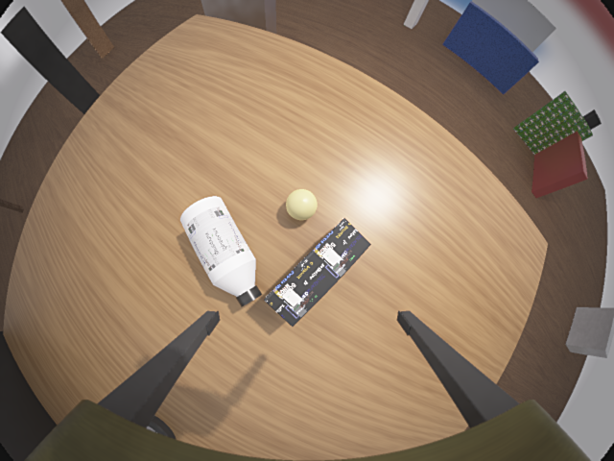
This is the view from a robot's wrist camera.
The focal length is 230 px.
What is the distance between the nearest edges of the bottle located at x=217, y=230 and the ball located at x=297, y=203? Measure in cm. 6.5
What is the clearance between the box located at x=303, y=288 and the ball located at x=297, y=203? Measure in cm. 3.0
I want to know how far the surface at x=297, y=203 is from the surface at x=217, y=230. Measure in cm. 10.0
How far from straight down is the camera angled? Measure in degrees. 10
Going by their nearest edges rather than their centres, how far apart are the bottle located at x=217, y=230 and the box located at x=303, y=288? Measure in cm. 0.5
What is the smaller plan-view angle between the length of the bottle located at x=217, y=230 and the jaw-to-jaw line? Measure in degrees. 58
